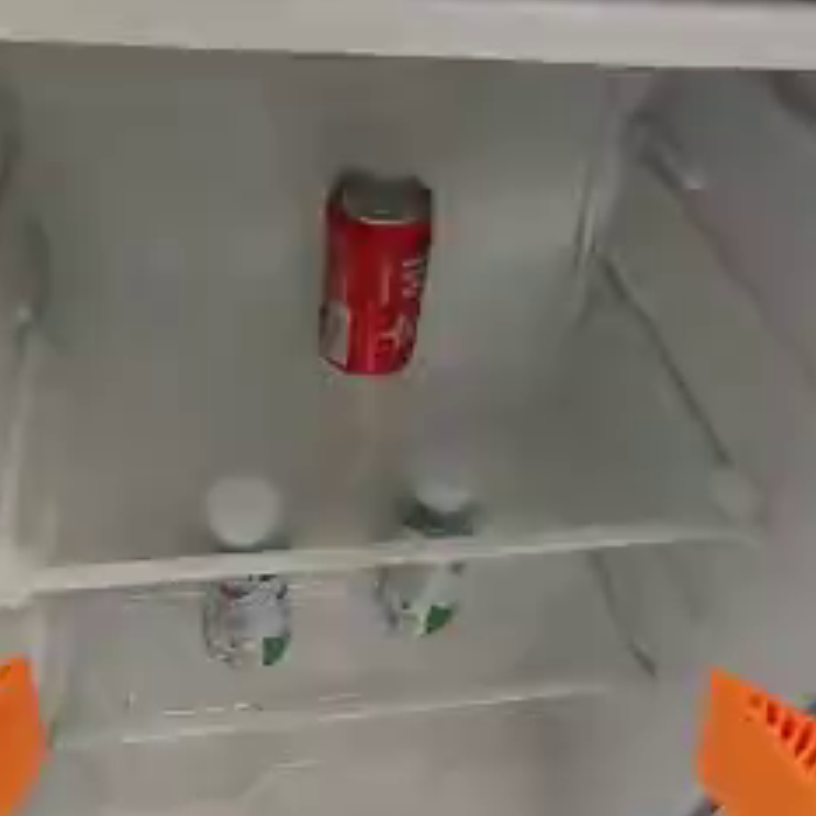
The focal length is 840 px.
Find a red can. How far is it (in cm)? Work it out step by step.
Pixel: (372, 215)
Edges: (370, 374), (382, 178)
Apparent span = √((382 − 370)² + (374 − 178)²) = 196 px
Physical span ≈ 10.6 cm
Depth = focal length × physical span / apparent span = 840 × 10.6 / 196 = 45.4 cm
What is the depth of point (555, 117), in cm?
54.2
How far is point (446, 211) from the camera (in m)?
0.581
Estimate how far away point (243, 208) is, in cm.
54.8
